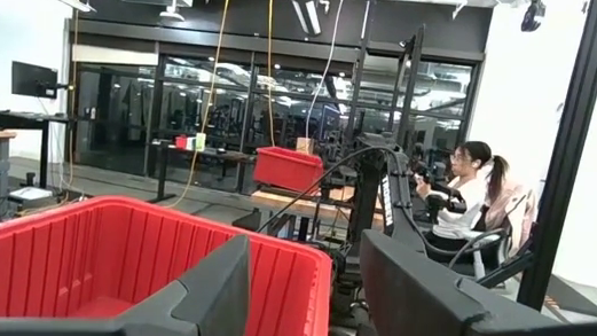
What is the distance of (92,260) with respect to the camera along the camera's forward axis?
0.664 m

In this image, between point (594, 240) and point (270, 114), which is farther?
point (270, 114)

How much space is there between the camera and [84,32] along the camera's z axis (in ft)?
17.833

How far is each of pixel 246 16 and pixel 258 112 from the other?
1439mm

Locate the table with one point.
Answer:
(301, 204)

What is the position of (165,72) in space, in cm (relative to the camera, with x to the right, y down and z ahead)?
(-198.7, -141.4, 546.2)

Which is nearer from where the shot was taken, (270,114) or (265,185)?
(265,185)

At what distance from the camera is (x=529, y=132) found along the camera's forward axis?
14.369 feet

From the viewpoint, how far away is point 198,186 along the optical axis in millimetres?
5365

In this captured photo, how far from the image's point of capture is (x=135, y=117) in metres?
5.474

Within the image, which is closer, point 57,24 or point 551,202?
point 551,202

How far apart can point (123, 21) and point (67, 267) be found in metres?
5.855

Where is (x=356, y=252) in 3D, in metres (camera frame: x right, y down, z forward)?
(0.124, 0.184, 0.804)

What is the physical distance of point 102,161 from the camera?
5.502 m

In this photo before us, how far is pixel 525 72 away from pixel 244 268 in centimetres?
536.6

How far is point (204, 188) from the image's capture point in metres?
5.359

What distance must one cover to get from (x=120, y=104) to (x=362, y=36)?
12.086 feet

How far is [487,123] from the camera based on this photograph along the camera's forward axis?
16.365 ft
